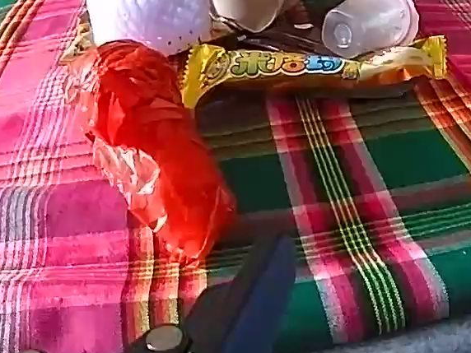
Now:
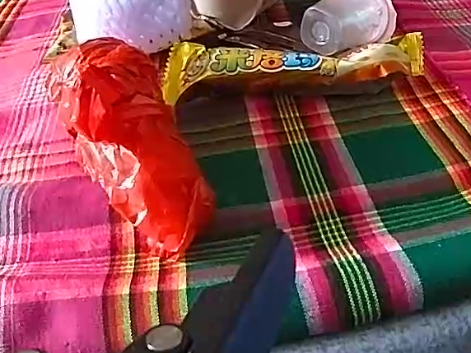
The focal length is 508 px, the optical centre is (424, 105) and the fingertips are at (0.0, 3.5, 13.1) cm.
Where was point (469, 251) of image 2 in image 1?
out of view
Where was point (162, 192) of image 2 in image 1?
[182, 198]
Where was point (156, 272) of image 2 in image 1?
[176, 279]
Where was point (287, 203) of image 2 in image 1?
[310, 209]
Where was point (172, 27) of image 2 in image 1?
[191, 29]
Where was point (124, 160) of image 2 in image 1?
[144, 165]
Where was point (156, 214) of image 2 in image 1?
[176, 220]
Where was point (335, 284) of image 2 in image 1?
[359, 292]
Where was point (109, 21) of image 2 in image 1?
[127, 23]
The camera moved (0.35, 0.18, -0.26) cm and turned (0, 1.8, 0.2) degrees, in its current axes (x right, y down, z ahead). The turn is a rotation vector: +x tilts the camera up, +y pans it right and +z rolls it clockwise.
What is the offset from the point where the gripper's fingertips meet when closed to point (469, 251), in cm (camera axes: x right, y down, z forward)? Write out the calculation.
Same point in image 1: out of view, so can't triangulate
Depth ≈ 17.4 cm
Right of the camera ≈ 1.6 cm
Down from the camera ≈ 5.2 cm
Offset = (right, down, depth) − fingertips = (1.6, 5.2, 17.4) − (0.0, 3.5, 13.1) = (1.6, 1.7, 4.3) cm
Between the fingers? no
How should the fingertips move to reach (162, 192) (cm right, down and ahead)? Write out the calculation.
Same point in image 1: (182, 198)
Lens distortion: too large to triangulate
Depth ≈ 15.6 cm
Right of the camera ≈ -9.0 cm
Down from the camera ≈ 3.0 cm
Offset = (right, down, depth) − fingertips = (-9.0, 3.0, 15.6) − (0.0, 3.5, 13.1) = (-9.0, -0.5, 2.5) cm
Between the fingers? no
